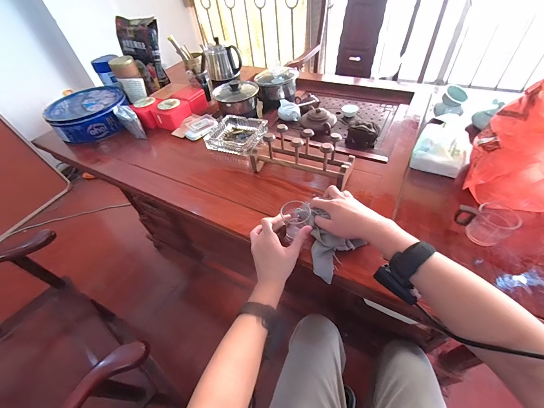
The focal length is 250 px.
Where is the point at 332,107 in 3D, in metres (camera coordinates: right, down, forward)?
(0.225, -0.357, 0.921)

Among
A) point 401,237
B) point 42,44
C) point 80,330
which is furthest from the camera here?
point 42,44

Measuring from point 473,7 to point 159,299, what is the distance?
2654mm

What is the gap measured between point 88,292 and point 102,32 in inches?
65.49

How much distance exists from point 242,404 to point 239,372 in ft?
0.112

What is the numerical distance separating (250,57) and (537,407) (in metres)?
2.500

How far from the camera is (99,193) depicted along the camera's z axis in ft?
5.665

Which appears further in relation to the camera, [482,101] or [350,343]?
[350,343]

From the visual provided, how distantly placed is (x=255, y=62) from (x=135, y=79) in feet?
5.315

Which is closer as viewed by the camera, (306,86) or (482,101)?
(482,101)

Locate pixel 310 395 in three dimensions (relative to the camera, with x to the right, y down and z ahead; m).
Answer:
(0.079, 0.397, 0.515)

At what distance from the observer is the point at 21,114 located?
1413mm

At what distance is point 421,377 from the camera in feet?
1.856

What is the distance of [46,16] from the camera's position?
132.3 centimetres

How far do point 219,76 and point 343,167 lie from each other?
2.472 ft

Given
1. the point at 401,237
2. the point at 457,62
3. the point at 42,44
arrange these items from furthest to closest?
the point at 457,62 → the point at 42,44 → the point at 401,237

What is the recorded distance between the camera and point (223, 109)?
0.871 m

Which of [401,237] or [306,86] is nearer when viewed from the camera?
[401,237]

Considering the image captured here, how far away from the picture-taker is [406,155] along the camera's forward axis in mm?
646

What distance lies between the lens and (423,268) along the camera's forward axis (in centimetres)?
34.5

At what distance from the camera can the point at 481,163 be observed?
0.525 metres

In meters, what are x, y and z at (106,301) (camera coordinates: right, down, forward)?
(-0.831, 0.490, 1.249)

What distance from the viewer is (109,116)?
2.661 ft
